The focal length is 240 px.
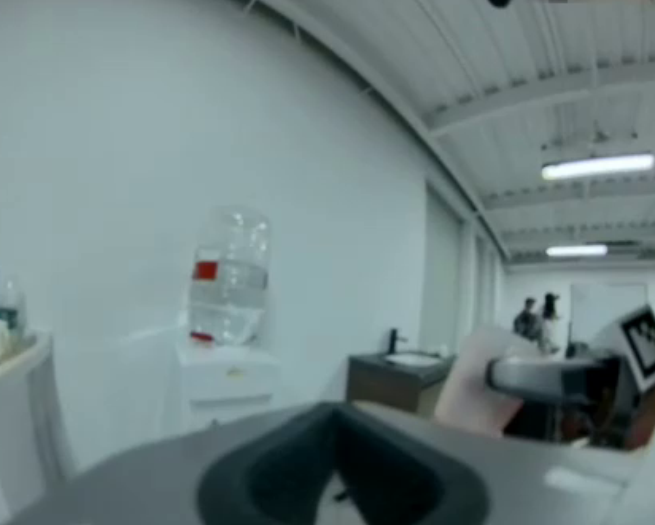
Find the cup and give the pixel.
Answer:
(476, 382)

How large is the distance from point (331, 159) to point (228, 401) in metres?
1.353

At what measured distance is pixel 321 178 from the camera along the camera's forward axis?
53.34 inches

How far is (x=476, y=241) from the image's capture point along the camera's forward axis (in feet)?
11.777

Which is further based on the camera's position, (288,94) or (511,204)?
(511,204)

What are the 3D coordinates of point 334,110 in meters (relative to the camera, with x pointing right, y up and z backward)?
(0.044, 1.026, -1.491)

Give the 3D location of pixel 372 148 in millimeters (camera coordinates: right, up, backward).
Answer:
(336, 864, -1723)

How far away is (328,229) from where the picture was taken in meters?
1.352

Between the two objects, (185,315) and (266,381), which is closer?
(266,381)

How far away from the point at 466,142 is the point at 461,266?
173.0cm

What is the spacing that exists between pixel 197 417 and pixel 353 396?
38.08 inches

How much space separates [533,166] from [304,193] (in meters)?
2.910

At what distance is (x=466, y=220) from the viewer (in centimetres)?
330.2

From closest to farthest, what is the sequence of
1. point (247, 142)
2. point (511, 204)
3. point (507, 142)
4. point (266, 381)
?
point (266, 381) → point (247, 142) → point (507, 142) → point (511, 204)

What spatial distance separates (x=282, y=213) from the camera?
1.162 metres

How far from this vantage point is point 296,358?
3.710 feet

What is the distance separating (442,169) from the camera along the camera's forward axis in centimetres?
266.1

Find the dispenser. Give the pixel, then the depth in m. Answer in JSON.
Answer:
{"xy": [221, 355], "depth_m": 0.612}

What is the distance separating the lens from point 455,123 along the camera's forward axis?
1.847m
